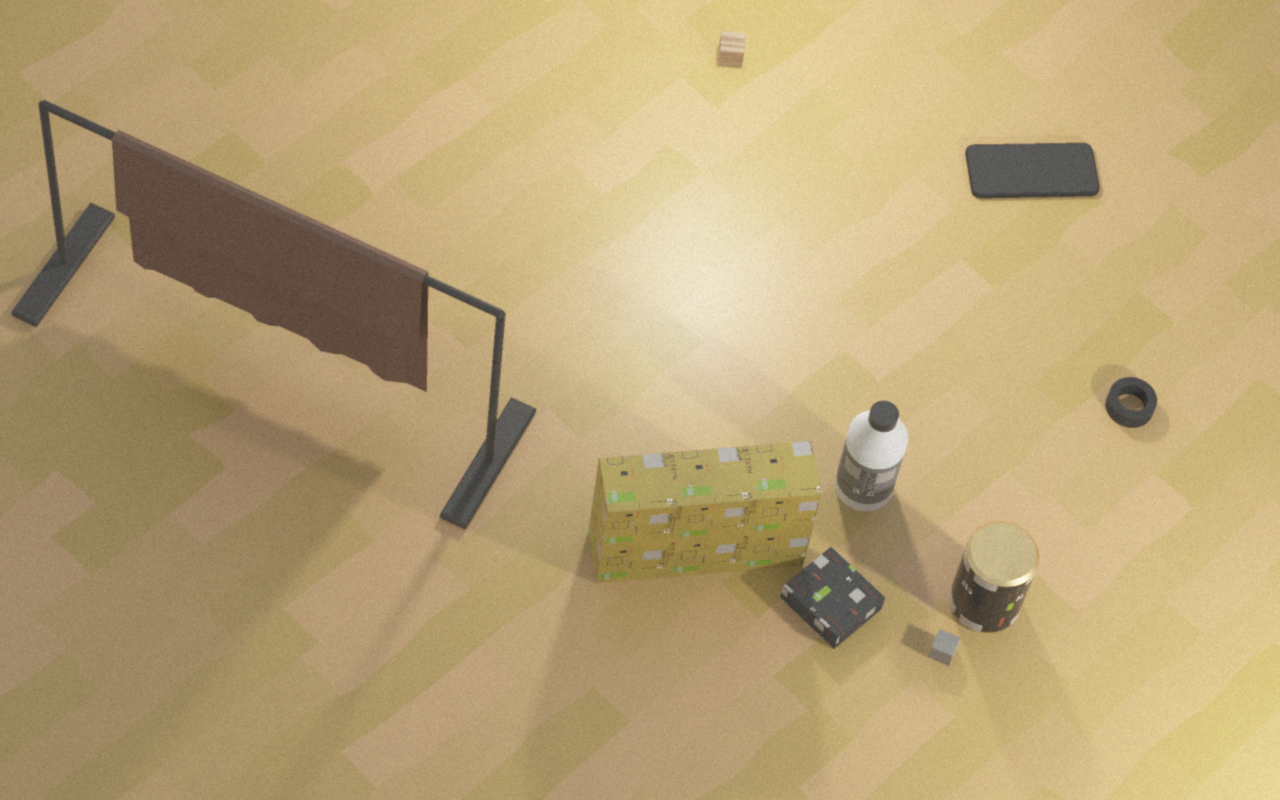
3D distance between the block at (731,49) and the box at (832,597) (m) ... 0.70
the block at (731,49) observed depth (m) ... 3.60
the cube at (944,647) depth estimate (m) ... 3.23
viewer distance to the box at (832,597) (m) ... 3.25
